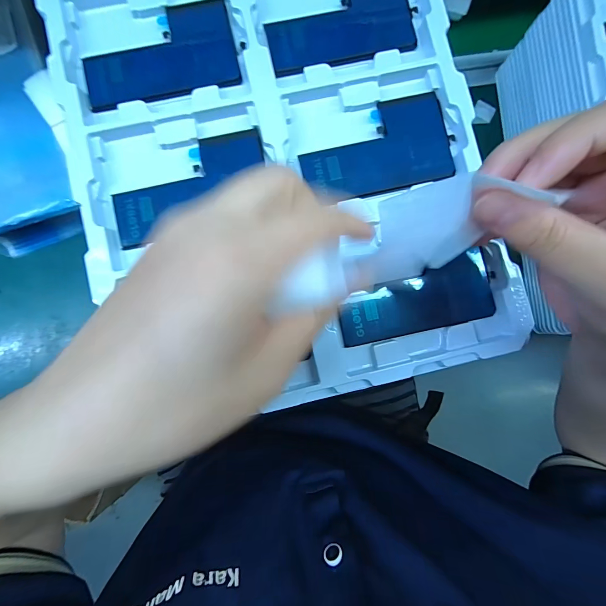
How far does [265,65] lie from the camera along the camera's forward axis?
0.711ft

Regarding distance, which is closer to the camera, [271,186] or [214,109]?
[271,186]

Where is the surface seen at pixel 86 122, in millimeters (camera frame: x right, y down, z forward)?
(-148, -124, 210)

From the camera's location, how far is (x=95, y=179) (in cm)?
20.9

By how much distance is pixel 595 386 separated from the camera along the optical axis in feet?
0.619

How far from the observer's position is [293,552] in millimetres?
197

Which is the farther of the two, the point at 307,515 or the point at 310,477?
the point at 310,477

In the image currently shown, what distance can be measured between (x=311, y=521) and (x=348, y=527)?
26 mm

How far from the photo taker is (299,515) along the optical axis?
219mm

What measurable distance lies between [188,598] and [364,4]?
411mm

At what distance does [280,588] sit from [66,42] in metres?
0.382

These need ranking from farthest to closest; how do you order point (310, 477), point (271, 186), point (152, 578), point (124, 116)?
point (310, 477), point (124, 116), point (152, 578), point (271, 186)

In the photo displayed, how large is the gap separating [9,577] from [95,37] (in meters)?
0.347

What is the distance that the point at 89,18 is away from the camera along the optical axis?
223mm

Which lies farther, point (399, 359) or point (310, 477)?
point (310, 477)

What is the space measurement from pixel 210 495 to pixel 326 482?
9.3cm

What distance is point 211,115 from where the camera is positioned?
21.7cm

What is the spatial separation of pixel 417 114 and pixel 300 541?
0.309 meters

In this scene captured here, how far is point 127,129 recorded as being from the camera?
0.214 meters

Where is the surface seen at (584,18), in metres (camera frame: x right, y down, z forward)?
(0.246, -0.248, 0.267)

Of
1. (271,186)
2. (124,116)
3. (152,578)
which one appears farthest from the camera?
(124,116)

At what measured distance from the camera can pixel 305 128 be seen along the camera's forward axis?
8.73 inches

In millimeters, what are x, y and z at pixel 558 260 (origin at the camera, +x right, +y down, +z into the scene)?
(100, -17, 119)
